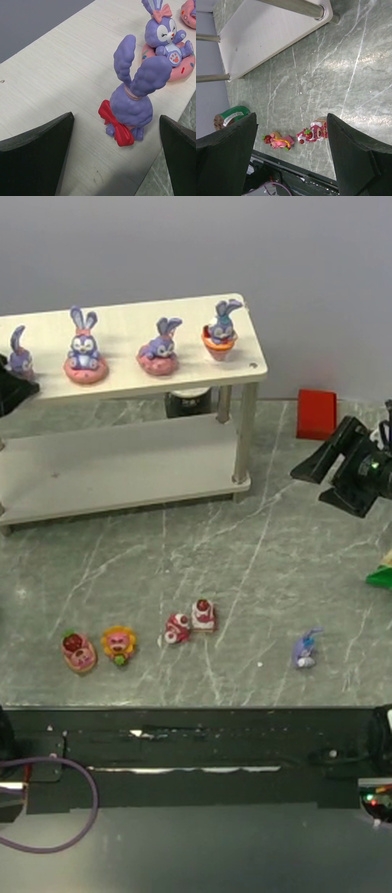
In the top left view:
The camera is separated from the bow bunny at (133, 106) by 112 mm.
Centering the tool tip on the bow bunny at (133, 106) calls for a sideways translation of 14 mm to the right.
